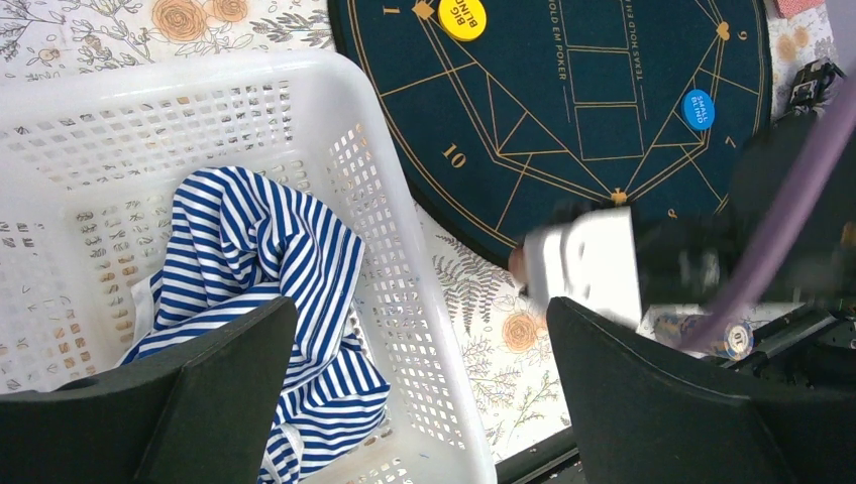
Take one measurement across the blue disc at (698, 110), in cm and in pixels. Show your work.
Real size ~ 5.0 cm
Endpoints: (693, 90), (703, 129)
Apparent size = sqrt((703 - 693)**2 + (129 - 90)**2) = 40 px
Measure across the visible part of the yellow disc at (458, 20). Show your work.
Real size ~ 4.9 cm
Endpoints: (439, 20), (486, 20)
Apparent size = 486 - 439 = 47 px
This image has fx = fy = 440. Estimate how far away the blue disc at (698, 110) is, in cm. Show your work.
Depth = focal length * real size / apparent size = 440 * 5.0 / 40 = 55.0 cm
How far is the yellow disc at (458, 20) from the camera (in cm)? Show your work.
Depth = focal length * real size / apparent size = 440 * 4.9 / 47 = 45.9 cm
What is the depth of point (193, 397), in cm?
8.3
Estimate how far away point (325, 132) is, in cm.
34.0
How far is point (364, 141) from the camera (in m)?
0.301
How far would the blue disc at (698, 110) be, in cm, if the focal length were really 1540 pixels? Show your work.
Depth = focal length * real size / apparent size = 1540 * 5.0 / 40 = 192.5 cm
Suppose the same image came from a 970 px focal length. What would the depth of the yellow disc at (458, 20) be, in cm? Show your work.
Depth = focal length * real size / apparent size = 970 * 4.9 / 47 = 101.1 cm
